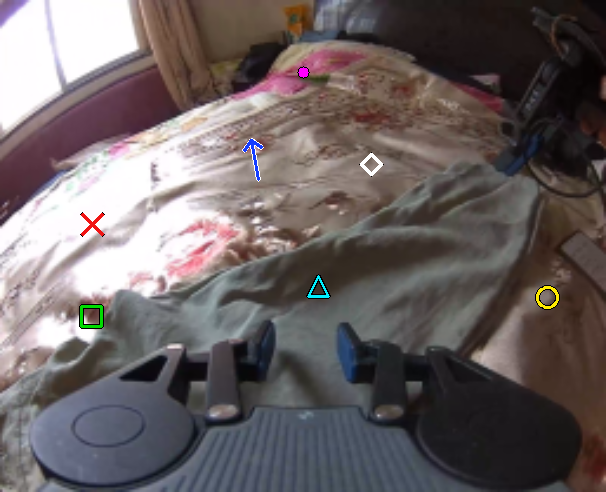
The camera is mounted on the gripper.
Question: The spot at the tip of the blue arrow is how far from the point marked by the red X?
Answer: 34.4cm

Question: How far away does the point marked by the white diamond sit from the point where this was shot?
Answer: 40.5cm

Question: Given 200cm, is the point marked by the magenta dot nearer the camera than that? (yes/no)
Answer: yes

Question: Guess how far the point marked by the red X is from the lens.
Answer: 37.2cm

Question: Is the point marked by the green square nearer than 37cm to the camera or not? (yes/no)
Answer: yes

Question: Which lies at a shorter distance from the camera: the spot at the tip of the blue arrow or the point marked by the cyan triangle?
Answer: the point marked by the cyan triangle

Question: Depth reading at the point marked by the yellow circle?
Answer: 18.2cm

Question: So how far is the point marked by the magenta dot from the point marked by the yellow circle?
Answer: 91.2cm

